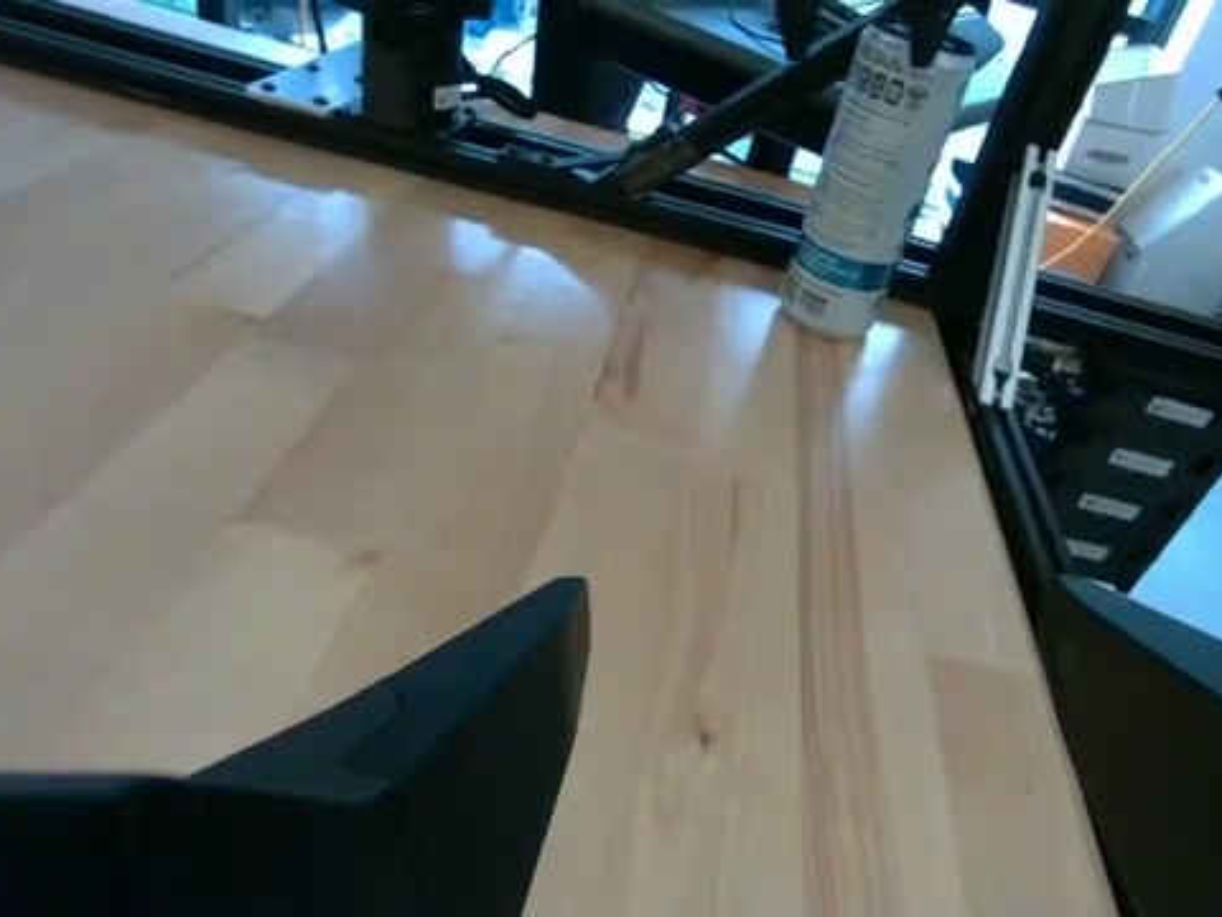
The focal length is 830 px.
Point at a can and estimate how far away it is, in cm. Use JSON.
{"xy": [899, 100], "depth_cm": 38.8}
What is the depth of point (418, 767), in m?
0.062
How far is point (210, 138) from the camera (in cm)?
46.6
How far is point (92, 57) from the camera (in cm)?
47.3
